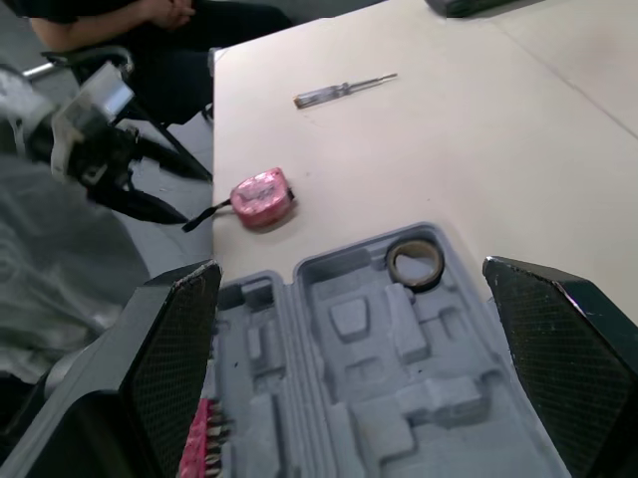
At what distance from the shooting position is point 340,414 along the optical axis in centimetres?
23.7

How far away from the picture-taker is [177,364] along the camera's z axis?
7.3 cm

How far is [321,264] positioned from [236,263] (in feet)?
0.295

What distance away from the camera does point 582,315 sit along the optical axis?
67 mm

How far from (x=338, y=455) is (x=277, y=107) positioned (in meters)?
0.422

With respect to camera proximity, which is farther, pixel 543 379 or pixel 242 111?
pixel 242 111

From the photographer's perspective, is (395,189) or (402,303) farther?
(395,189)

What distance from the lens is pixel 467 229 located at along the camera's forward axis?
0.316m

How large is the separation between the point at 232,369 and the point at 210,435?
0.155 ft

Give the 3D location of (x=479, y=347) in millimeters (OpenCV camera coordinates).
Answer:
(103, 71, 249)

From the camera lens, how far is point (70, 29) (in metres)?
1.015

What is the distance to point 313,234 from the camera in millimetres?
356

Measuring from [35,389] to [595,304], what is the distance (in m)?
0.465

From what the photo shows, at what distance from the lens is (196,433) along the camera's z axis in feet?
0.814

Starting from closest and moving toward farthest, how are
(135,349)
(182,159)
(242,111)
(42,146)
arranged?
(135,349) → (42,146) → (182,159) → (242,111)

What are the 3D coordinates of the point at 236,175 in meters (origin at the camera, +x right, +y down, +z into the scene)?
(-0.095, -0.071, 0.442)

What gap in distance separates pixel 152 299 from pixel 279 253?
28.1 centimetres

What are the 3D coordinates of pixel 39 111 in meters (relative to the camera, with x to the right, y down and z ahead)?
(-0.234, -0.106, 0.320)

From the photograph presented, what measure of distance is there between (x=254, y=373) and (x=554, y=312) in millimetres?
241

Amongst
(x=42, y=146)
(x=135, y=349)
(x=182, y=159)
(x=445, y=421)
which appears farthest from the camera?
(x=182, y=159)

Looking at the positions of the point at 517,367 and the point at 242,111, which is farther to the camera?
the point at 242,111

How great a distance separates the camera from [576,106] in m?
0.379

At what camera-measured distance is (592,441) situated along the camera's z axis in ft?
0.212
